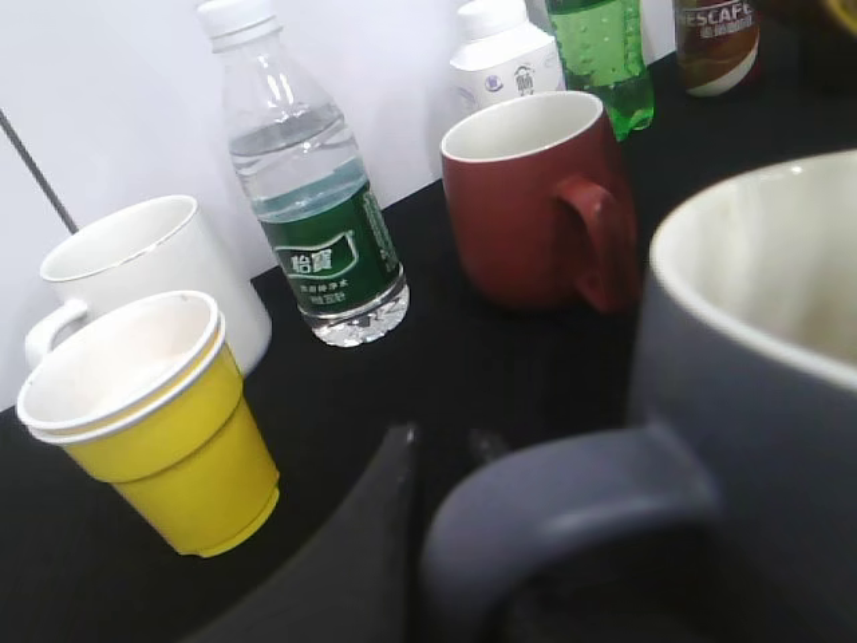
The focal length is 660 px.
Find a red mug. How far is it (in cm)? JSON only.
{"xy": [542, 202], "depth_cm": 27.7}
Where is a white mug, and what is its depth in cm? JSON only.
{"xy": [147, 268], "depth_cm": 30.1}
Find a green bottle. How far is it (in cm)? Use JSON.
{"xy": [603, 62], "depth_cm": 43.8}
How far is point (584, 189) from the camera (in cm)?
26.5
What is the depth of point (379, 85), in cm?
44.8
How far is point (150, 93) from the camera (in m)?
0.375
